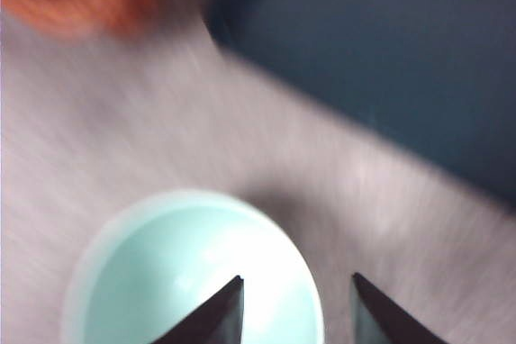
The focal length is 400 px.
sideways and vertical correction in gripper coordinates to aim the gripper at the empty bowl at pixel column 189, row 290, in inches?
2.5 left; 2.7 down
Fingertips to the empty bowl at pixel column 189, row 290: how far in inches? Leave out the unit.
5.3
